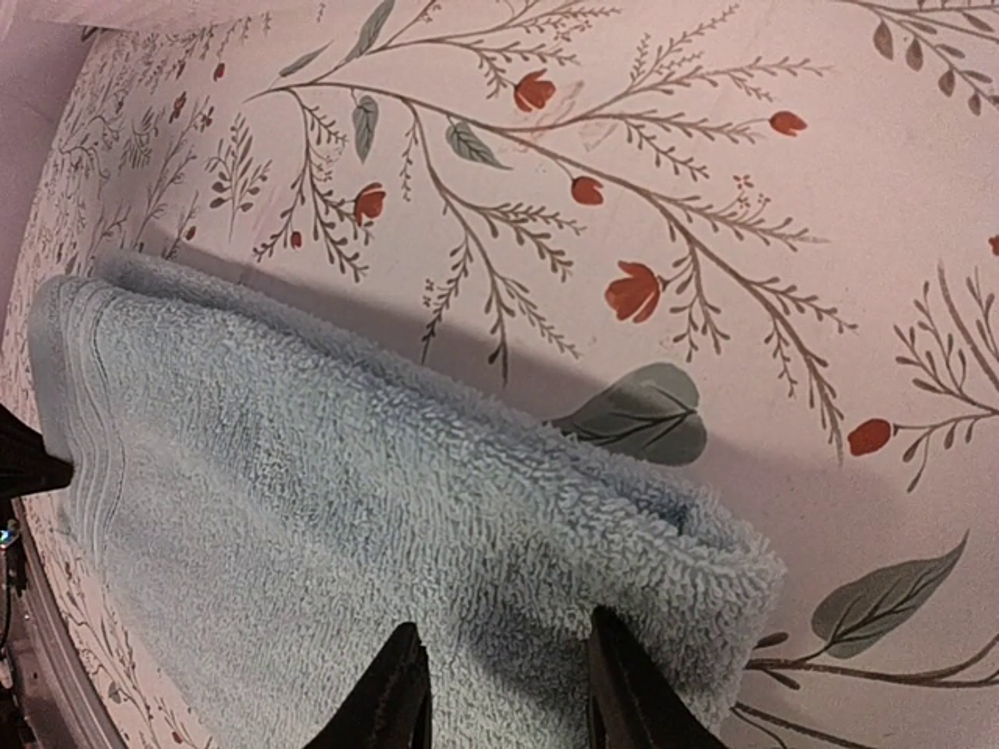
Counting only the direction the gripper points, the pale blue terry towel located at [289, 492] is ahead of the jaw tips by 37 millimetres.
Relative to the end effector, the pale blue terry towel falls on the left.
